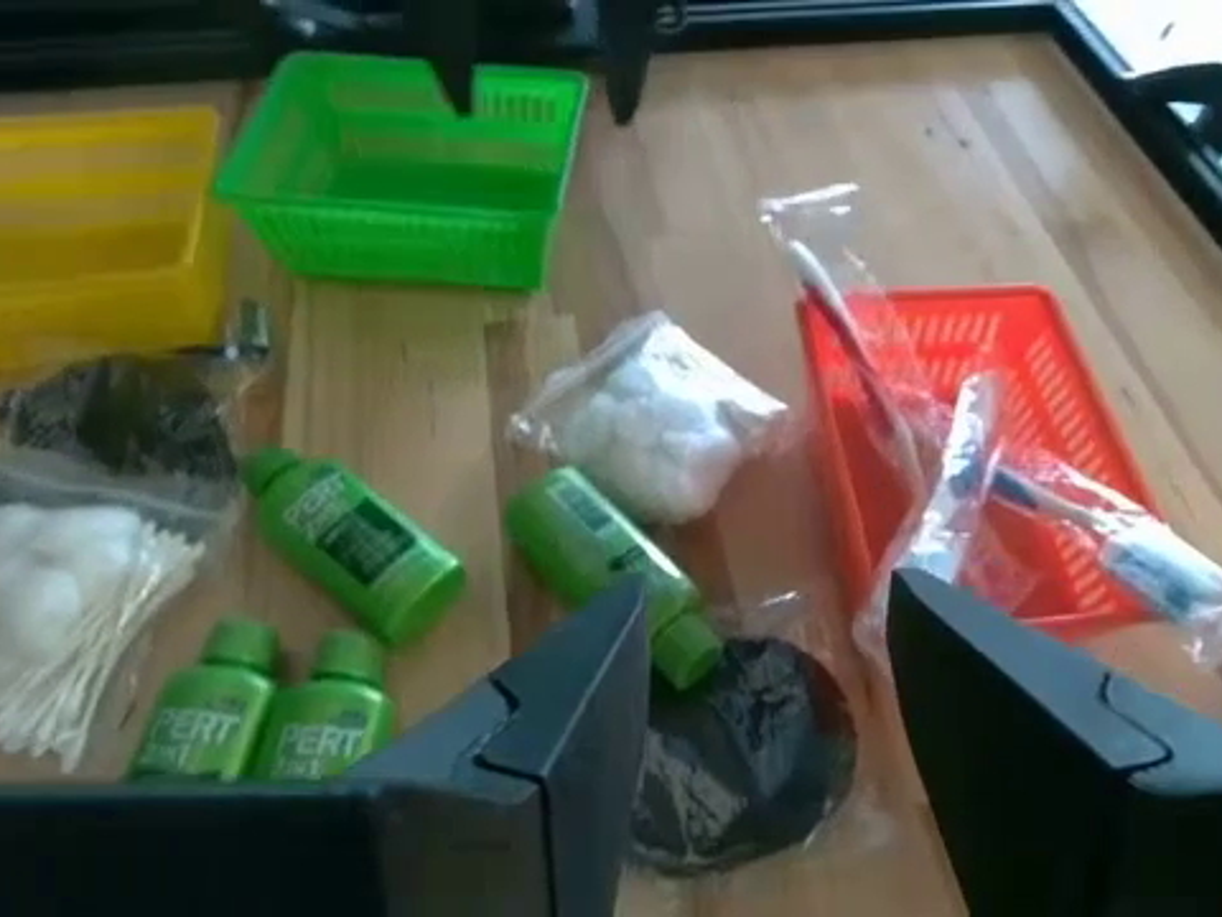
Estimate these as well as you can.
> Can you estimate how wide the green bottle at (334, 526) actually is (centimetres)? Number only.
3.7
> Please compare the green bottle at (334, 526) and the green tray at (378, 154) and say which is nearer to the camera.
green bottle
